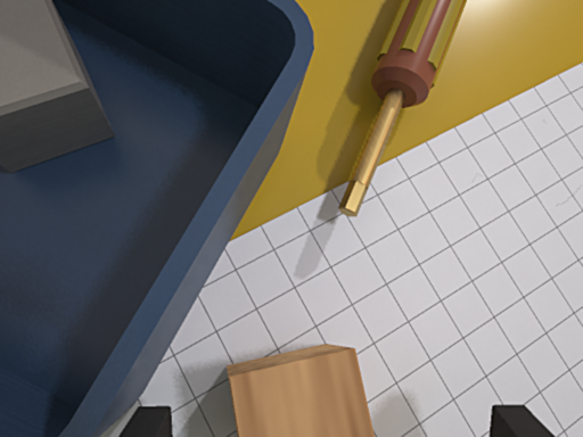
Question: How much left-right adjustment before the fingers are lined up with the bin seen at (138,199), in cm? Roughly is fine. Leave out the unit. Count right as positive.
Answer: -6

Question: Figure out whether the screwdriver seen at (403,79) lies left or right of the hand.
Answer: right

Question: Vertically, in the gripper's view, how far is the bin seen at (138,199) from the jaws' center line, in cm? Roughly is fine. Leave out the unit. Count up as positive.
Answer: +5

